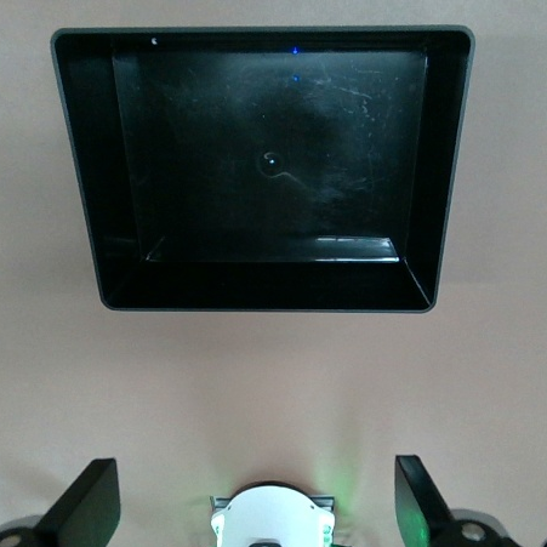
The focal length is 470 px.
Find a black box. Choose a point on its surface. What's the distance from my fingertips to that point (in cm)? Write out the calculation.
Where the fingertips would meet: at (257, 463), depth ≈ 16.4 cm
Black box: at (261, 297), depth ≈ 47.4 cm
Ahead = object depth - fingertip depth = 47.4 - 16.4 = 31.0 cm
Right of the fingertips ≈ -1.6 cm
Down from the fingertips ≈ -5.5 cm
Total distance = √(ahead² + right² + down²) = √(31.0² + (-1.6)² + (-5.5)²) = 31.5 cm
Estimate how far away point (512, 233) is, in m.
0.51
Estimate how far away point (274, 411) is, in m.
0.64
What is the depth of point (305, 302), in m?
0.47
